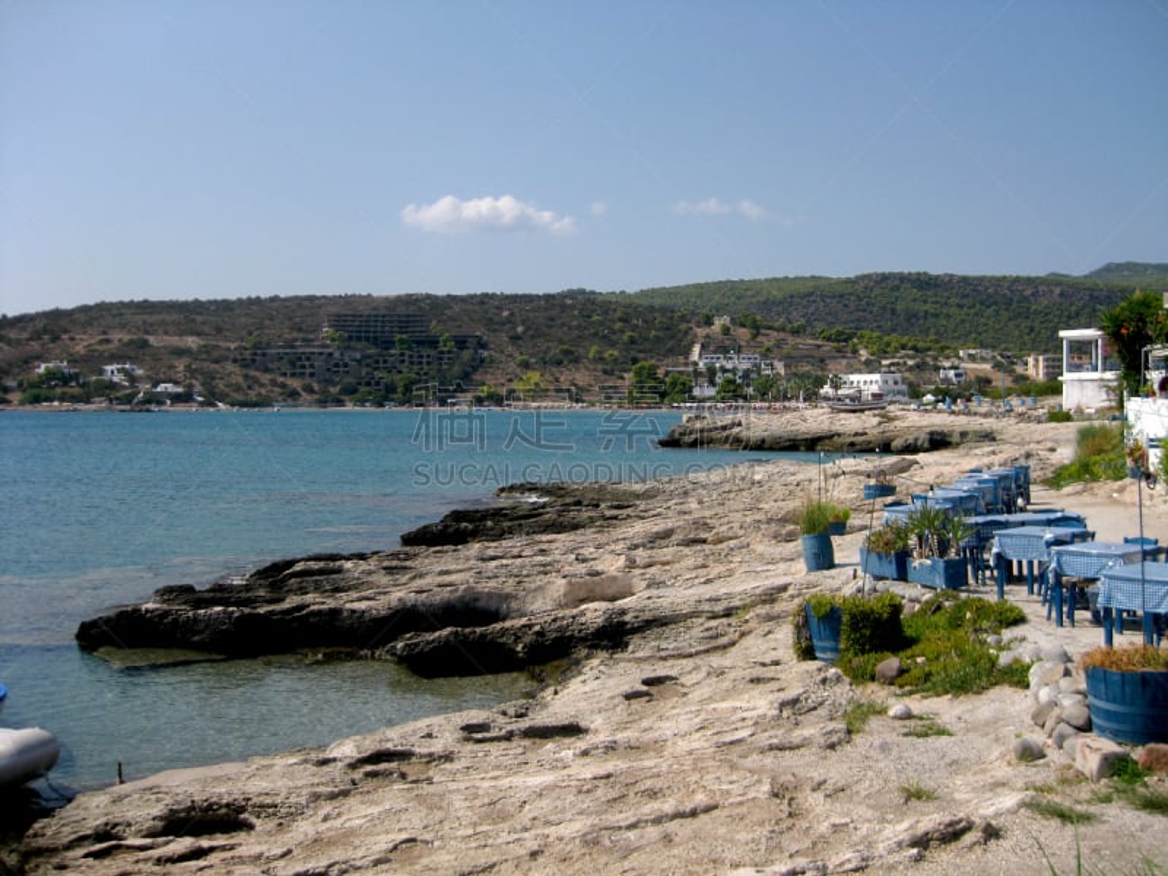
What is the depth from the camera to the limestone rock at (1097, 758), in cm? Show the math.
Edge pixels: (1073, 757), (1127, 757)
Physical size parallel to the image plane ≈ 30.4 cm
Apparent size = 1127 - 1073 = 54 px
Focal length ≈ 1070 px
Distance from the camera = focal length * physical size / apparent size = 1070 * 30.4 / 54 = 602.4 cm
